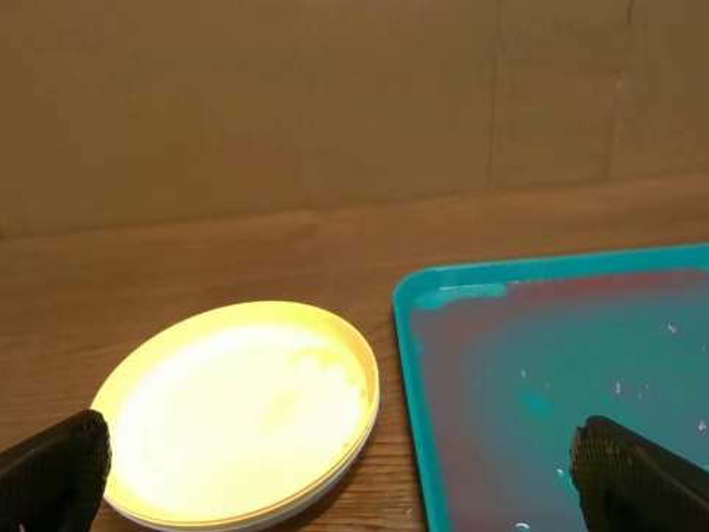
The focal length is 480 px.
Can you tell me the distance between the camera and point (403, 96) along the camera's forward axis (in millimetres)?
563

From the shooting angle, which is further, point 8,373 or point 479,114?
point 479,114

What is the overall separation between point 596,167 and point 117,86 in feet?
1.94

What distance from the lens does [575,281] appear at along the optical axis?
42.1cm

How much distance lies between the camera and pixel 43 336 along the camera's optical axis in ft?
1.40

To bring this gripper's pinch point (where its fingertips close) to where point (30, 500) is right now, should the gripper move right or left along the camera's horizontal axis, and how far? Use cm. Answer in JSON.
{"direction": "left", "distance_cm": 4.6}

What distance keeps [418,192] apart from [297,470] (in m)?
0.42

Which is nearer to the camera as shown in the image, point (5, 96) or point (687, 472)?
point (687, 472)

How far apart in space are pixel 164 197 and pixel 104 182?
77mm

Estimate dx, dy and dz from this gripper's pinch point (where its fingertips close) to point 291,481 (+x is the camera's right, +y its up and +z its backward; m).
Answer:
(-0.032, -0.086, -0.171)

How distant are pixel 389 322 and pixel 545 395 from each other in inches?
5.24

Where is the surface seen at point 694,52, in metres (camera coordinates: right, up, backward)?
(0.386, 0.242, -0.548)

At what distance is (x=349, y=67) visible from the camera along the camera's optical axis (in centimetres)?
54.7

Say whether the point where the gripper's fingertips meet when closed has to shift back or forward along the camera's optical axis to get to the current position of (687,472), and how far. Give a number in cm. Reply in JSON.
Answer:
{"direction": "back", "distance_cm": 2.5}

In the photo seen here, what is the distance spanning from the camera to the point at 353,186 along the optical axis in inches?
24.22

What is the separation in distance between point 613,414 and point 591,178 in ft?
1.33

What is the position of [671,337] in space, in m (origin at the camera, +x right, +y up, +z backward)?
(0.228, -0.052, -0.348)

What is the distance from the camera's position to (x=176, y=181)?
0.61 m

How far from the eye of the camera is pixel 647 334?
0.35 metres

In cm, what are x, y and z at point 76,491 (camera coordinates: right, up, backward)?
(-4.9, -4.0, -8.3)

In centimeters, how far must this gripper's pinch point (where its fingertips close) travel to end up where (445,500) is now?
19.1

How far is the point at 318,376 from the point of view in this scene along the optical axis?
0.34 metres

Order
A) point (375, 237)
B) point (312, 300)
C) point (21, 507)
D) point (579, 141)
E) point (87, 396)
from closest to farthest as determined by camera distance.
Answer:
point (21, 507) → point (87, 396) → point (312, 300) → point (375, 237) → point (579, 141)

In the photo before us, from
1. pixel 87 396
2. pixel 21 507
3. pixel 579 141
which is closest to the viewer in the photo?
pixel 21 507

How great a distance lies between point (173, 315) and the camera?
1.435 feet

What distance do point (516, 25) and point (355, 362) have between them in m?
0.42
